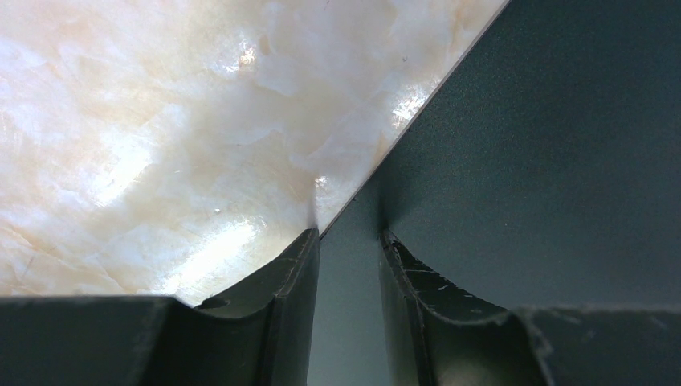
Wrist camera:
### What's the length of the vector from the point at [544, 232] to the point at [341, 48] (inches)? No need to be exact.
~5in

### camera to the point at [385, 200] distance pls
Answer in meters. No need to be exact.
~0.14m

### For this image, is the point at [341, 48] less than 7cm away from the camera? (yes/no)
no

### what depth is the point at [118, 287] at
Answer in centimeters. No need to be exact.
~16cm

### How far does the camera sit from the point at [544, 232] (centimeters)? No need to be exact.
~16cm

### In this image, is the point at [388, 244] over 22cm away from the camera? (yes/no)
no

